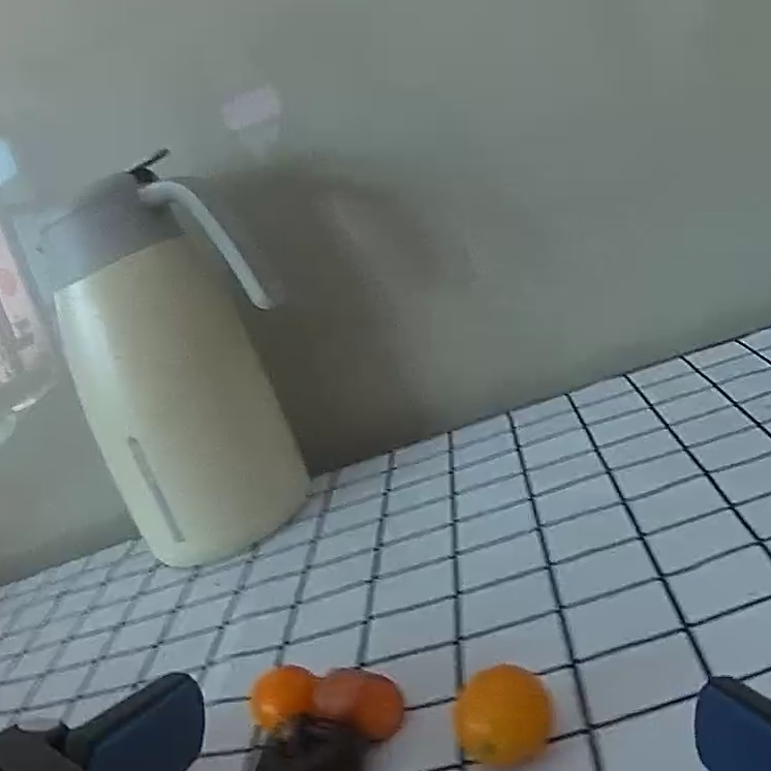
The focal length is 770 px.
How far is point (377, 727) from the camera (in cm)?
28.6
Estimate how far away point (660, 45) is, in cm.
50.2
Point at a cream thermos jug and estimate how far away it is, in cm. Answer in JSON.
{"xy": [180, 402], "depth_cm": 47.4}
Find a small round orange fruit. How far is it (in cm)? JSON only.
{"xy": [501, 710], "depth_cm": 24.6}
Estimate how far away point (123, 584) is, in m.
0.536
